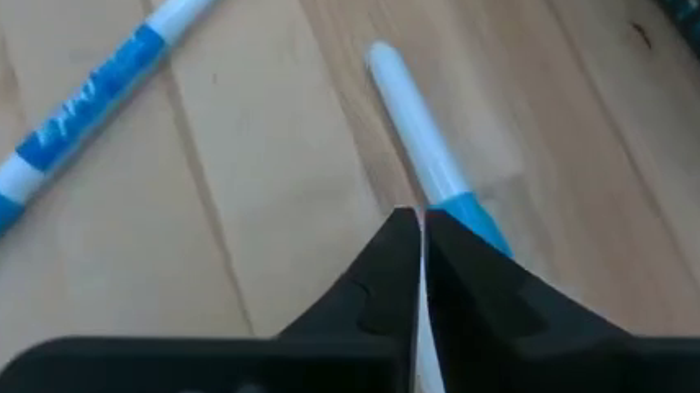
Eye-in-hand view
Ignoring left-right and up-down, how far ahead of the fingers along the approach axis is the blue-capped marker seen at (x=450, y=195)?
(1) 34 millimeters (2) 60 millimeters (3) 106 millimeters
1
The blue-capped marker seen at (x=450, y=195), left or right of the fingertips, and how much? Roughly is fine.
right 12 millimeters
